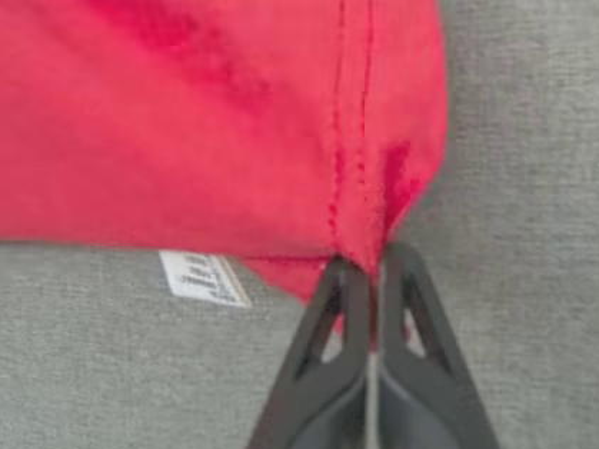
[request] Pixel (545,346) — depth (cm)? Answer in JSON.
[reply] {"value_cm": 14.5}
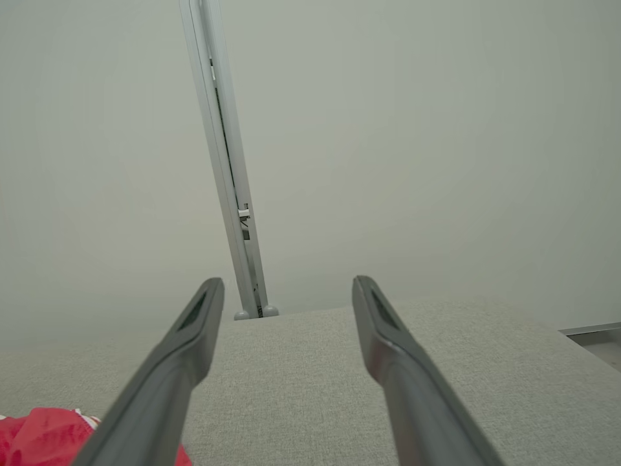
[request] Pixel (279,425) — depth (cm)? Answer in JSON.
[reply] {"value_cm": 27.0}
